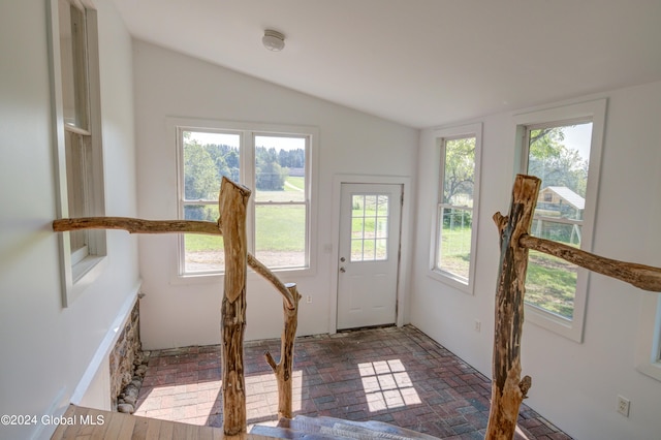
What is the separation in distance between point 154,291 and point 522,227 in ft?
12.5

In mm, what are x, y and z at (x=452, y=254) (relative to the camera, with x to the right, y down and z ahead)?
(1496, 423, 4258)

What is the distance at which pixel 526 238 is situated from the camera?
4.76 feet

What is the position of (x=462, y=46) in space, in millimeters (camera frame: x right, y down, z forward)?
(897, -1178, 2371)

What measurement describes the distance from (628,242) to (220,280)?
12.5 feet

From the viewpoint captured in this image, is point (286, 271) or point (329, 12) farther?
point (286, 271)

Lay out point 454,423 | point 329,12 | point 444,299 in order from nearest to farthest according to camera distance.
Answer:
point 329,12 → point 454,423 → point 444,299

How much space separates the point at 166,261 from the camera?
3.95 metres

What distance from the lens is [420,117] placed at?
4.17 metres

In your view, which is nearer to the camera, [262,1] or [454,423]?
[262,1]

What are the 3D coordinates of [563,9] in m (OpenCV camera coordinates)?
(1.21, -1.09, 1.80)

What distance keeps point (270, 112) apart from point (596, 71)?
3111 millimetres

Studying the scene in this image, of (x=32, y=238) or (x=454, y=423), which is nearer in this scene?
(x=32, y=238)

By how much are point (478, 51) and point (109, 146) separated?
2.75m

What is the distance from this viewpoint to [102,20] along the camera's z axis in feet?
8.11

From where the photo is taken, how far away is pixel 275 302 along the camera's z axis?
170 inches

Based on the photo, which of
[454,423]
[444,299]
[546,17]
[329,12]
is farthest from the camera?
[444,299]

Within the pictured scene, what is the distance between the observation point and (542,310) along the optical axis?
307 cm

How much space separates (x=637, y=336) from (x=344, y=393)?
91.4 inches

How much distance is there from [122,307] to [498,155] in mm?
3760

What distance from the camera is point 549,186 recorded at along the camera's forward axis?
305 centimetres

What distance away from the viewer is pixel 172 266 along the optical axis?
13.0ft

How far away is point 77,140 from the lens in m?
2.27
